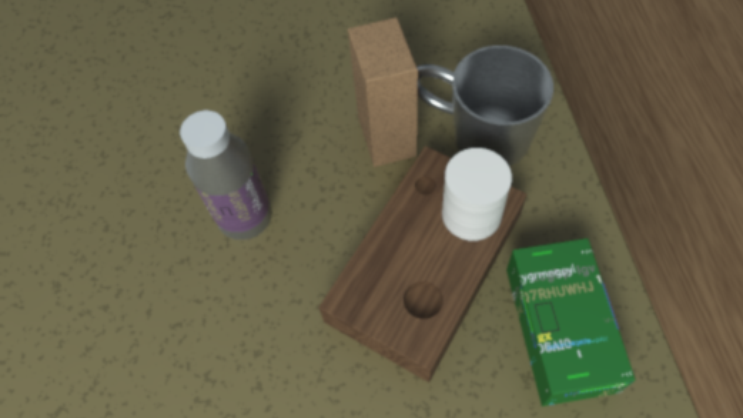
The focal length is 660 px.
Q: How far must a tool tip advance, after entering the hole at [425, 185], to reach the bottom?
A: ~6 millimeters
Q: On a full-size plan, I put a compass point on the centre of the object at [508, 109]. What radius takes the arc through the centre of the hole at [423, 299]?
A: ~178 millimeters
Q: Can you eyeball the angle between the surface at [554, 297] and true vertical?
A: ~90°
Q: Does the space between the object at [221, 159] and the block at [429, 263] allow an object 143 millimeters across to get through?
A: No
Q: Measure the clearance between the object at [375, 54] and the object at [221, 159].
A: ~94 millimeters
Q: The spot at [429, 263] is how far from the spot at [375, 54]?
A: ~159 millimeters
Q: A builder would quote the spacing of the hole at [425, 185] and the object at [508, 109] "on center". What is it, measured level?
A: ~94 millimeters
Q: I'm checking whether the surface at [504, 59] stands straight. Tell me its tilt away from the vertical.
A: ~4°
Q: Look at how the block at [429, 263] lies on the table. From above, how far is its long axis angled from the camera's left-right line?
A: ~59°
